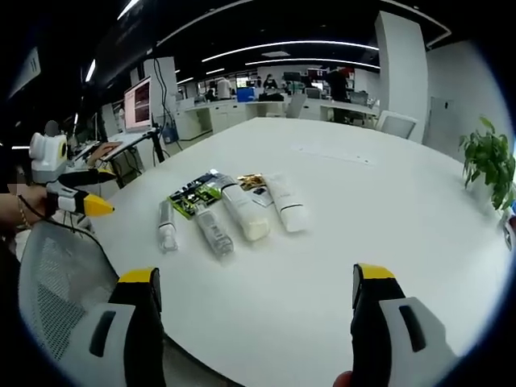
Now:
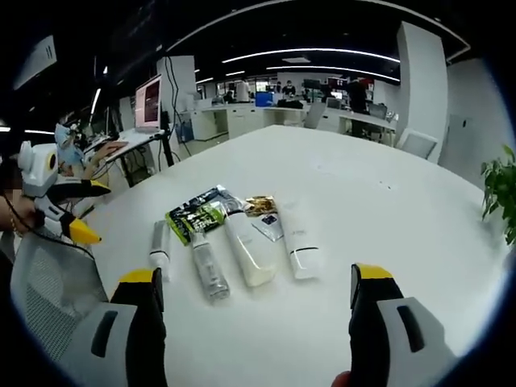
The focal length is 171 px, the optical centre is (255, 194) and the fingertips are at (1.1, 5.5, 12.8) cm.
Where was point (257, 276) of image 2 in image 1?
[255, 229]
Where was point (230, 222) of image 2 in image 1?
[226, 194]
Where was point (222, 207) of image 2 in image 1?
[218, 185]
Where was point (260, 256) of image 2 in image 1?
[255, 214]
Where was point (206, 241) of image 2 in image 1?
[209, 209]
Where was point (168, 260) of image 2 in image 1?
[174, 231]
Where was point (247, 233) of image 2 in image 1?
[242, 198]
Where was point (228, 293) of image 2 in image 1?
[232, 247]
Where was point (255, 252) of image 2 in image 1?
[251, 211]
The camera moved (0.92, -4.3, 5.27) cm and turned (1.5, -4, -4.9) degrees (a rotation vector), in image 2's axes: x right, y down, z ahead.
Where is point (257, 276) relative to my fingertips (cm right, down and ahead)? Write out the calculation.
In image 1: (255, 229)
Lens distortion: too large to triangulate
Depth: about 19.6 cm
Right of the camera: about 0.2 cm
Down from the camera: about 10.2 cm
From the fingertips = (right, down, depth) - fingertips = (0.2, 10.2, 19.6) - (1.1, 5.5, 12.8) = (-0.9, 4.7, 6.8) cm
Between the fingers? no
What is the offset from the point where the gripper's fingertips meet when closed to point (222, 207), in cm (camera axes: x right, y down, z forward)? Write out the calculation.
In image 1: (218, 185)
Lens distortion: small
Without the rotation = (218, 185) rotated by (-1.5, 4, 4.9) degrees = (231, 187)
Disparity in y = 187 - 207 = -20 px
Pixels from centre = 187 - 194 = -7 px
Depth = (focal length * move down - pixels from centre * move ahead) / disparity = (171 * (-4.3) - (-7) * 5.27) / (-20) = (-735.3 - (-36.89)) / (-20) = -698.41 / (-20) = 34.9 cm
Right of the camera: about -6.8 cm
Down from the camera: about 2.8 cm
From the fingertips = (right, down, depth) - fingertips = (-6.8, 2.8, 34.9) - (1.1, 5.5, 12.8) = (-7.9, -2.7, 22.1) cm
Between the fingers? no
